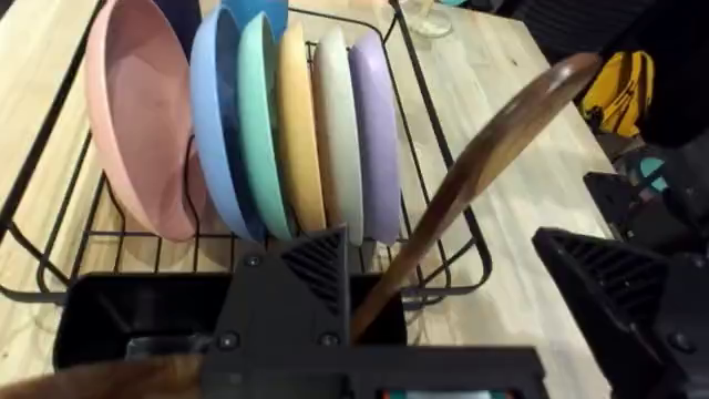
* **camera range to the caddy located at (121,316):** 22.1 cm
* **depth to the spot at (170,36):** 32.3 cm
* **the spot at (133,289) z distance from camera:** 19.9 cm
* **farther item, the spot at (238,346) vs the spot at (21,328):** the spot at (21,328)
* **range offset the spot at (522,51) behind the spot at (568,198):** 21.5 cm
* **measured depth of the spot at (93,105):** 21.3 cm
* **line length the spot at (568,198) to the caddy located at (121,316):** 48.2 cm
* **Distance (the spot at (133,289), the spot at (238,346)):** 10.6 cm
